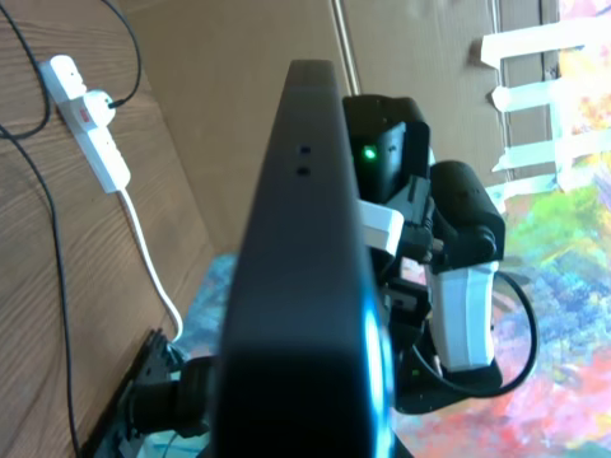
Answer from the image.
I want to know how far point (112, 19) is from the camera. Report lengths in mm. -> Close to 799 mm.
camera distance: point (564, 111) less than point (103, 24)? Yes or no? -> No
Estimate the distance that separates point (577, 42) and point (112, 19). Report lengths in mm. -> Around 947 mm.
I'm trying to figure out if point (569, 415) or point (577, 42) is closer to the camera. Which? -> That would be point (577, 42).
Which is nearer to us in this shot, point (401, 158) or point (208, 177)? -> Pretty sure it's point (401, 158).
How far are point (103, 24) and point (564, 111) from each other? Report lengths in mm. -> They're about 973 mm apart.
How long would a straight line from point (401, 158) to point (208, 177) be? Report lengths in mm. -> They're about 785 mm apart.
